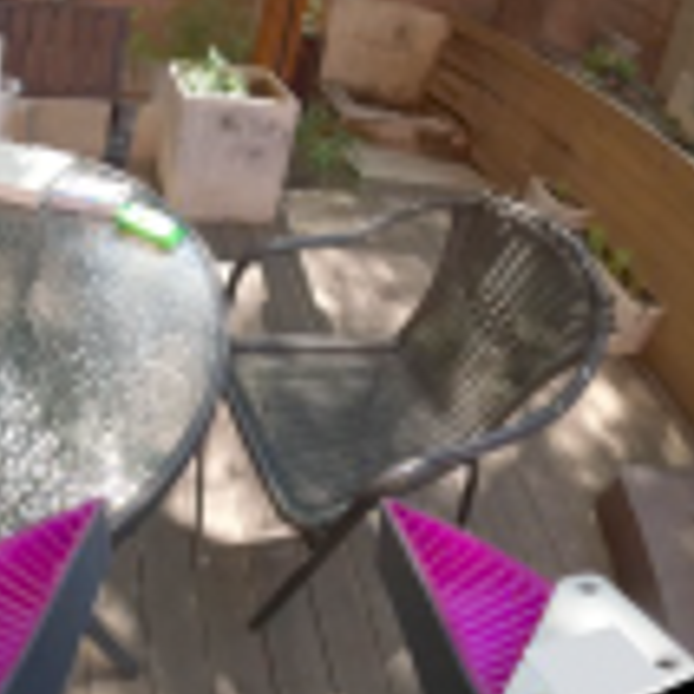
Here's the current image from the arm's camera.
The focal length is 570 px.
Find the metal chair. Give the pixel, then the depth in metres. (428, 369), 1.17 metres
